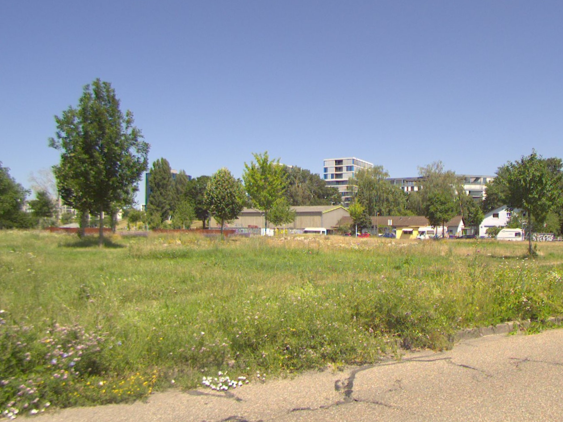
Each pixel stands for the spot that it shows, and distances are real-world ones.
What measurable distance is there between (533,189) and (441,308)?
17628 mm

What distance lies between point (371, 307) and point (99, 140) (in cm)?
2342

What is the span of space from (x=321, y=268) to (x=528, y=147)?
1484 cm

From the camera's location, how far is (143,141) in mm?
28260

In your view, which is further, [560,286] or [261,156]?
[261,156]

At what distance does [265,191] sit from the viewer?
108 ft

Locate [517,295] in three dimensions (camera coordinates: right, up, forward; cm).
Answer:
(399, -137, 701)

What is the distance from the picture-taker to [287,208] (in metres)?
76.1

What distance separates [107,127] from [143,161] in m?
3.81

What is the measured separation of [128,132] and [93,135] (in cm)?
261

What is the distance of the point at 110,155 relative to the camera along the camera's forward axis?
2612cm

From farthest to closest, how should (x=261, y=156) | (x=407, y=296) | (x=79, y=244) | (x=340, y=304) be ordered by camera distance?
(x=261, y=156), (x=79, y=244), (x=407, y=296), (x=340, y=304)

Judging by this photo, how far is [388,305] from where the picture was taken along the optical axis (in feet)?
19.6

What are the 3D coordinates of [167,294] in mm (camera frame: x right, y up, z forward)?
(-1897, -1362, 7587)

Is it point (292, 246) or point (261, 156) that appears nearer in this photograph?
point (292, 246)

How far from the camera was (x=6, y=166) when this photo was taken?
4958cm

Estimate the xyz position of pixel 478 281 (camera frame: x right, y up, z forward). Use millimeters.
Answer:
(3392, -1164, 7218)

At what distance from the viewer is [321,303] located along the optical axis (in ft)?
18.0

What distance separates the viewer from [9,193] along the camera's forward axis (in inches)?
1877

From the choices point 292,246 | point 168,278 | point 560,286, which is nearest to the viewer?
point 560,286

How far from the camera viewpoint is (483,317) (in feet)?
21.7

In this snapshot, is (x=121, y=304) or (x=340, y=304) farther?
(x=121, y=304)

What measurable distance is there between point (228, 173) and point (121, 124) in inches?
848
